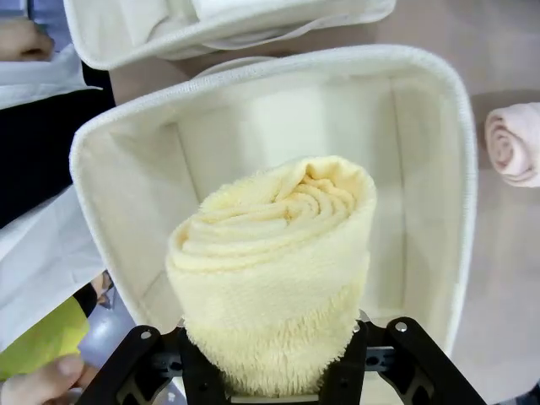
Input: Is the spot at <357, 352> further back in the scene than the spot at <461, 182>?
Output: No.
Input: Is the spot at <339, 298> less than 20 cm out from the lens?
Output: Yes.
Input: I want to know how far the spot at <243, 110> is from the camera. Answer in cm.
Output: 26.1 cm.
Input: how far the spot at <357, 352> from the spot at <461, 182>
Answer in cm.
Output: 9.4 cm.
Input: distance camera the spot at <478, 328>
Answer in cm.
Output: 31.2 cm.
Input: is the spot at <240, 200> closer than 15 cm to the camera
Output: Yes.
